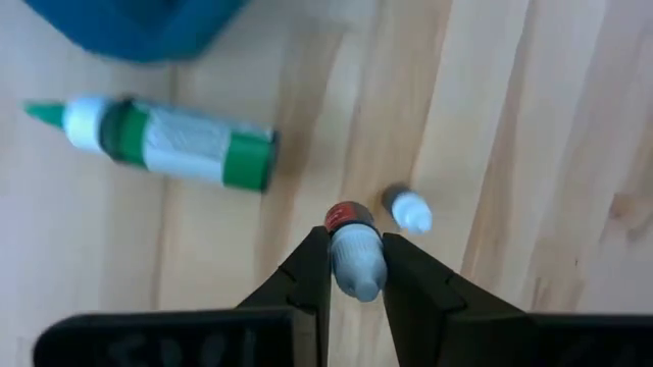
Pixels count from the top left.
Give me the width of the green bottle located at column 167, row 145, please. Measure in m. A rough figure will do.
=> 0.03 m
What size is the green bottle located at column 167, row 145 along its longest edge, in m? A rough figure will do.
=> 0.12 m
How far away does the small food coloring bottle located at column 355, row 262 sit from the point where this was shot, in m? A rough figure will do.
=> 0.09 m
